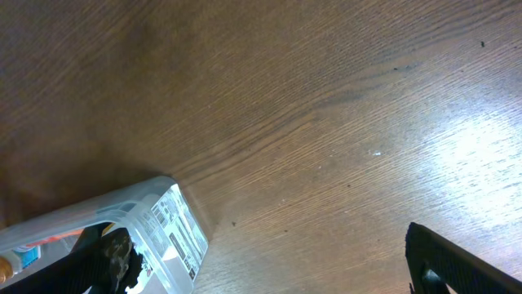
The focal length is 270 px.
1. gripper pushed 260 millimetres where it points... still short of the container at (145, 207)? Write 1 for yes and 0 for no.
0
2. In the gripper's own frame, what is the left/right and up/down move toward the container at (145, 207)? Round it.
0.10 metres to the left, then 0.08 metres down.
